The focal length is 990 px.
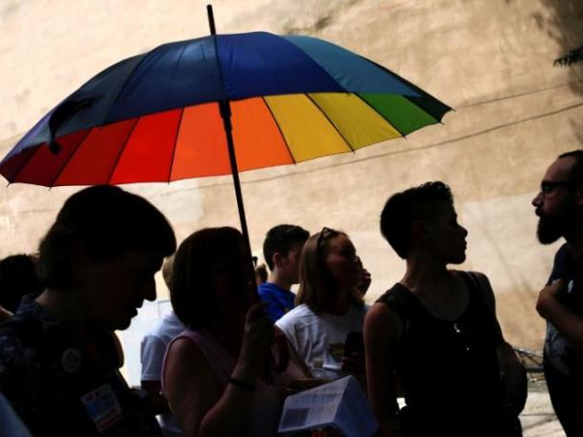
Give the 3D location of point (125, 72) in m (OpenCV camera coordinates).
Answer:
(-0.51, -0.45, 3.08)

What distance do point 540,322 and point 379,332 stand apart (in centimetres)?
790

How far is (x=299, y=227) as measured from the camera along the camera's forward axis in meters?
5.77

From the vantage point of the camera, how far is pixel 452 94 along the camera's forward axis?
11.7 m

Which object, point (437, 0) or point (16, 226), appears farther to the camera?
point (16, 226)

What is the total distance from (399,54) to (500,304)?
3.24 m

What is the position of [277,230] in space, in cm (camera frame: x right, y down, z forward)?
(-8, 7, 559)

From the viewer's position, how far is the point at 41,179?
365 cm

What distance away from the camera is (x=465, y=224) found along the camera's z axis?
1139 centimetres

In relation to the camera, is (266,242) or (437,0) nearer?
(266,242)

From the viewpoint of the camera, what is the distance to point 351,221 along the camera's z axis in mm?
12344

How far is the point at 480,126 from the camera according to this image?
37.6ft

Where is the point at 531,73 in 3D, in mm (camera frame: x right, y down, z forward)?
(2707, -1632, 11165)

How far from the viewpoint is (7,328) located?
2.12 meters

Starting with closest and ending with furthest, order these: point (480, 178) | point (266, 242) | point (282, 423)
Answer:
point (282, 423) → point (266, 242) → point (480, 178)

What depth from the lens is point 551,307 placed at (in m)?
3.08

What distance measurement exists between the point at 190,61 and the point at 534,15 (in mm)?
8837

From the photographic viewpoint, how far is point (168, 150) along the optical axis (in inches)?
154

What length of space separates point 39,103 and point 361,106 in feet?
40.5

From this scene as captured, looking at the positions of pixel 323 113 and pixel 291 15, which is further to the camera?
pixel 291 15

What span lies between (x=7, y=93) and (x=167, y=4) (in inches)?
134

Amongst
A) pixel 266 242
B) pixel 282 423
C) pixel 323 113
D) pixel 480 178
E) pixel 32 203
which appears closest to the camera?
pixel 282 423

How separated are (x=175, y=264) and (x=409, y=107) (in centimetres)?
121
